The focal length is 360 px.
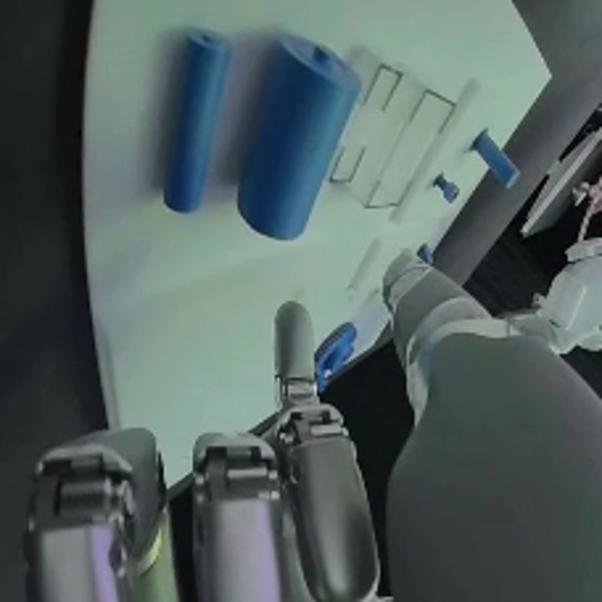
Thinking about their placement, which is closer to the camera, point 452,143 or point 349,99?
point 349,99

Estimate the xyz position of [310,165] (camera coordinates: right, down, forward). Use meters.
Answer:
(0.002, -0.040, 0.131)

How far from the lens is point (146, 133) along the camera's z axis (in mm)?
114

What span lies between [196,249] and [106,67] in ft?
0.272

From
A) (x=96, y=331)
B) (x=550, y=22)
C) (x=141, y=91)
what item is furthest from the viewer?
(x=550, y=22)

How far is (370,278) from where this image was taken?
0.340 meters

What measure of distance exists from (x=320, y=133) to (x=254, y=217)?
39 mm

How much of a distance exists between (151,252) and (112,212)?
2.7cm

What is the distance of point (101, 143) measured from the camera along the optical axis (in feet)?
0.345

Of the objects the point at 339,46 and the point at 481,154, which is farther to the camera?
the point at 481,154

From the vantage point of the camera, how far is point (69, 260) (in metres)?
0.125

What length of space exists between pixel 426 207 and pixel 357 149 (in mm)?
148

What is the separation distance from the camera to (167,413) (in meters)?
0.236

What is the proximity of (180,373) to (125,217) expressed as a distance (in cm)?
11.0

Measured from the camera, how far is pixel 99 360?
0.160 meters

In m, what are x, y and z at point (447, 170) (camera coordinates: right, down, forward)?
(0.116, -0.091, 0.275)

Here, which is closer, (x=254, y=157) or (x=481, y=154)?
(x=254, y=157)

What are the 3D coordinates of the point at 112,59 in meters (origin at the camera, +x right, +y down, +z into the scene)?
(-0.055, -0.057, 0.092)

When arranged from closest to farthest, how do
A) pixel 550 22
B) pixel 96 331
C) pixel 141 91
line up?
pixel 141 91, pixel 96 331, pixel 550 22

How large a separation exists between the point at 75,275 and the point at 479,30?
233 mm

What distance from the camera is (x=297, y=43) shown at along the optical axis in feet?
0.388

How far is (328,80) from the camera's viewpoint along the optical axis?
11.1 cm

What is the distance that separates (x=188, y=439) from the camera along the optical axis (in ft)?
0.935
